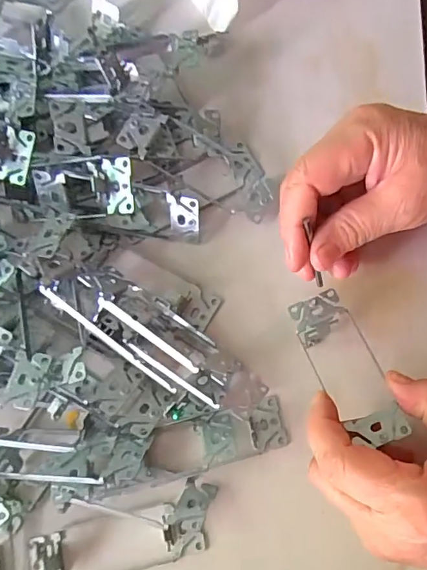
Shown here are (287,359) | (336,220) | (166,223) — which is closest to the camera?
(336,220)

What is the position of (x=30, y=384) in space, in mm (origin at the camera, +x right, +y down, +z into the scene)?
(-98, 61, 284)

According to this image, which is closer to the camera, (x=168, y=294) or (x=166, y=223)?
(x=168, y=294)

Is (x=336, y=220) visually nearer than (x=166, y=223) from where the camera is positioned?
Yes

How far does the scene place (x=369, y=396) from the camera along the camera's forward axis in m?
0.290

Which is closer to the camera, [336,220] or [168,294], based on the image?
[336,220]

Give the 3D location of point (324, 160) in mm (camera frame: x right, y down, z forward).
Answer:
(63, -63, 257)

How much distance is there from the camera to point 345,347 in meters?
0.300

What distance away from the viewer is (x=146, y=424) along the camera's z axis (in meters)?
0.293

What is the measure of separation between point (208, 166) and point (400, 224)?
0.511 ft

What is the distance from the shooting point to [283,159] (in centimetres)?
36.3

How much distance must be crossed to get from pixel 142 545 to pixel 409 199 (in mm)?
260

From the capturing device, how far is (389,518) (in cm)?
19.4

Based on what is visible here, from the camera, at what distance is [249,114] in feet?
1.238

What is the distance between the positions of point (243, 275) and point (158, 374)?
0.093 metres

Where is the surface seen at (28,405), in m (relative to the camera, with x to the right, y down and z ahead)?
(-0.098, 0.072, 0.280)

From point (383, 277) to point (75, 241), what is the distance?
8.42 inches

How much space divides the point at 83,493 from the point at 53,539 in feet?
0.155

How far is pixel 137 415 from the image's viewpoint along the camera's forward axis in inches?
11.66

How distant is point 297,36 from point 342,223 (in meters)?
0.195

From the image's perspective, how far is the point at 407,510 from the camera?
18.7 cm

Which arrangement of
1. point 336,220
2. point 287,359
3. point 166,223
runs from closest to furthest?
point 336,220, point 287,359, point 166,223

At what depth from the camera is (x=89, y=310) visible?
32.1 centimetres
